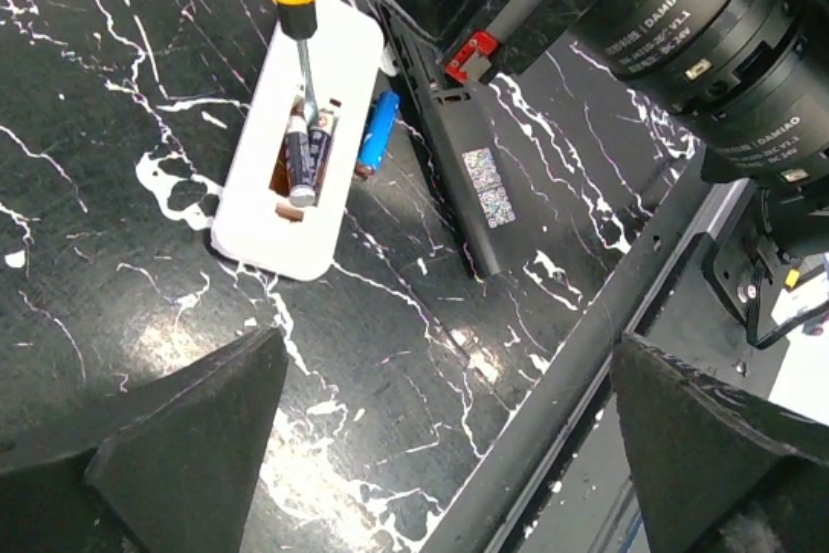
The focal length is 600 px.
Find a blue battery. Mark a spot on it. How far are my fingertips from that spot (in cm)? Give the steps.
Where the fingertips would meet: at (443, 344), depth ≈ 14.9 cm
Blue battery: at (385, 112), depth ≈ 28.8 cm
Ahead = object depth − fingertip depth = 28.8 − 14.9 = 13.9 cm
Right of the fingertips ≈ -3.0 cm
Down from the fingertips ≈ -9.4 cm
Total distance = √(ahead² + right² + down²) = √(13.9² + (-3.0)² + (-9.4)²) = 17.0 cm
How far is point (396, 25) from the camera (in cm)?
30.0
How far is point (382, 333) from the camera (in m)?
0.276
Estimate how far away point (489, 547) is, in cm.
29.3
